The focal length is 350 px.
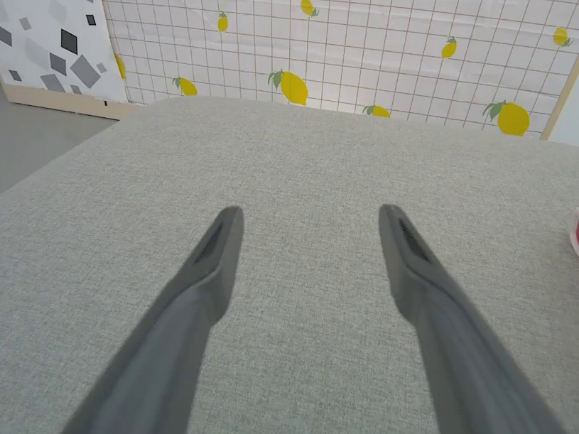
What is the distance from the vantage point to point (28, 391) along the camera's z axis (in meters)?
0.186

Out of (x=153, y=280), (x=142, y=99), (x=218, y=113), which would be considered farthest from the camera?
(x=142, y=99)

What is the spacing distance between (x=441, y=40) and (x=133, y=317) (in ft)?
2.899

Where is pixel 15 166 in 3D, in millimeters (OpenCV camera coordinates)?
(-789, -145, 982)

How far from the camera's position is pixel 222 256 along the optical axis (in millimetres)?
88

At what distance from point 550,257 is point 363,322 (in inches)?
6.03

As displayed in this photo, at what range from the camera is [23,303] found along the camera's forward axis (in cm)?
22.4

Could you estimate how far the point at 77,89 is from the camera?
3.779 ft

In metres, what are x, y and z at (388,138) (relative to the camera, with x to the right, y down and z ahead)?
(0.115, -0.092, 0.394)

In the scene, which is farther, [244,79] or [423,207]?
[244,79]

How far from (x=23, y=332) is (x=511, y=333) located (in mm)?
290

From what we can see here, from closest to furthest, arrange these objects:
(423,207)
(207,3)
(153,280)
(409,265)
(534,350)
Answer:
(409,265) → (534,350) → (153,280) → (423,207) → (207,3)

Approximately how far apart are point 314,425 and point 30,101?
1535mm

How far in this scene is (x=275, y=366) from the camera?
0.193 metres

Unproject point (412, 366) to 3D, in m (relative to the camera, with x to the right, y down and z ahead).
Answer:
(0.067, 0.082, 0.192)

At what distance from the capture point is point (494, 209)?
286mm

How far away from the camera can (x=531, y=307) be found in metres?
0.215

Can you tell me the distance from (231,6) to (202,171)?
2.412 feet

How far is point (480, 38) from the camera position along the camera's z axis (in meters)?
0.767

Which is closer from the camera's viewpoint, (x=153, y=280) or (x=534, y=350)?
(x=534, y=350)

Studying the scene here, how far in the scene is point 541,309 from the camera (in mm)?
213

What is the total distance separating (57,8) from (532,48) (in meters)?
1.300

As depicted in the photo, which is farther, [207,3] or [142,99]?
[142,99]
